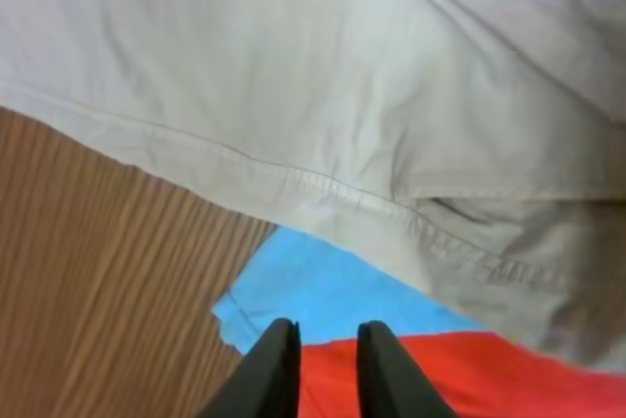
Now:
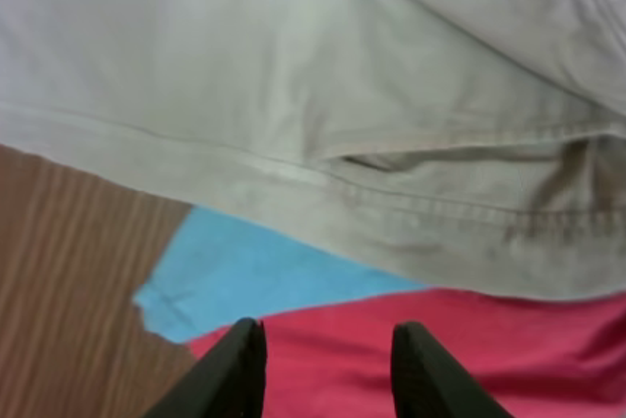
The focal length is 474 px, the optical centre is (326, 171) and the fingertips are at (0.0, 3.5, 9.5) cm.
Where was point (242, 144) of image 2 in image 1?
[331, 173]
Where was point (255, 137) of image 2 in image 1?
[344, 168]
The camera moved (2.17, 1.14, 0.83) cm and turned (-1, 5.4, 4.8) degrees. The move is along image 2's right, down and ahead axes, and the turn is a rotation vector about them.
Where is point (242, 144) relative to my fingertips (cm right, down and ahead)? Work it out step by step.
Match in image 1: (331, 173)
Lens distortion: small
With the camera's turn undone = (331, 173) rotated by (1, -5.4, -4.8) degrees = (286, 166)
Parallax in x = 286 - 242 = 44 px
Pixels from centre = 286 - 326 = -40 px
Depth = (focal length * move right - pixels from centre * move ahead) / parallax = (474 * 2.17 - (-40) * 0.83) / 44 = (1028.58 - (-33.2)) / 44 = 1061.78 / 44 = 24.1 cm
Right of the camera = (x - centre x) * depth / focal length = (242 - 326) * 24.1 / 474 = -4.3 cm
Down from the camera = (y - centre y) * depth / focal length = (144 - 171) * 24.1 / 474 = -1.4 cm
From the fingertips = (right, down, depth) - fingertips = (-4.3, -1.4, 24.1) - (0.0, 3.5, 9.5) = (-4.3, -4.9, 14.6) cm
Between the fingers? no
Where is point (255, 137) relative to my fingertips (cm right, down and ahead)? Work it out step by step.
Match in image 1: (344, 168)
Lens distortion: small
With the camera's turn undone = (344, 168) rotated by (1, -5.4, -4.8) degrees = (299, 160)
Parallax in x = 299 - 255 = 44 px
Pixels from centre = 299 - 326 = -27 px
Depth = (focal length * move right - pixels from centre * move ahead) / parallax = (474 * 2.17 - (-27) * 0.83) / 44 = (1028.58 - (-22.41)) / 44 = 1050.99 / 44 = 23.9 cm
Right of the camera = (x - centre x) * depth / focal length = (255 - 326) * 23.9 / 474 = -3.6 cm
Down from the camera = (y - centre y) * depth / focal length = (137 - 171) * 23.9 / 474 = -1.7 cm
From the fingertips = (right, down, depth) - fingertips = (-3.6, -1.7, 23.9) - (0.0, 3.5, 9.5) = (-3.6, -5.2, 14.4) cm
Between the fingers? no
